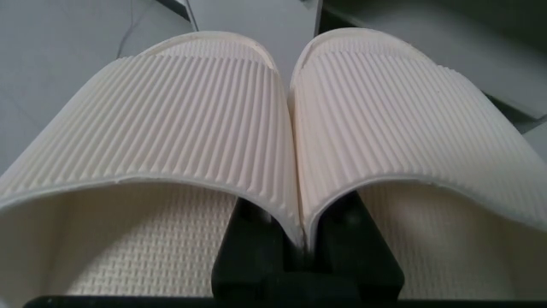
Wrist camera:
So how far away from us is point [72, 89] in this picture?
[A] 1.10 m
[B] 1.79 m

A

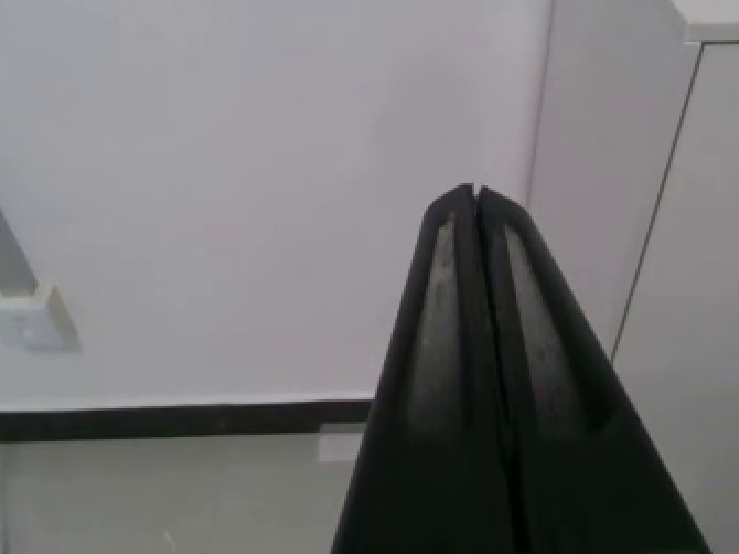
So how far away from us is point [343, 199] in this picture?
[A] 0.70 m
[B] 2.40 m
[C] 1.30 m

A

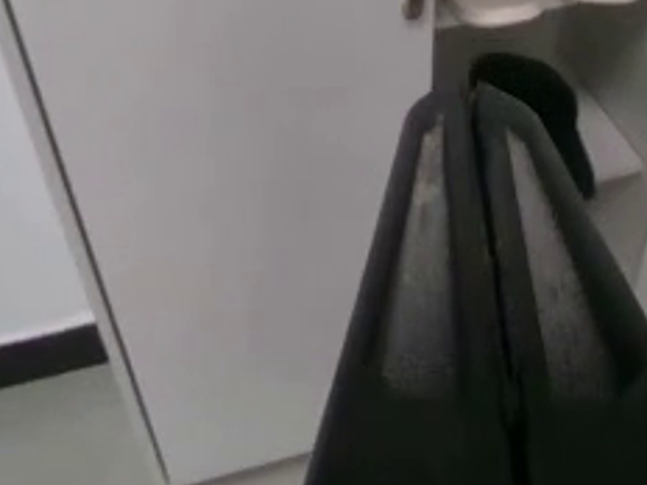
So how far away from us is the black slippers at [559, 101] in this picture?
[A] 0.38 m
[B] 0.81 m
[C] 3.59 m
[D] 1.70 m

B

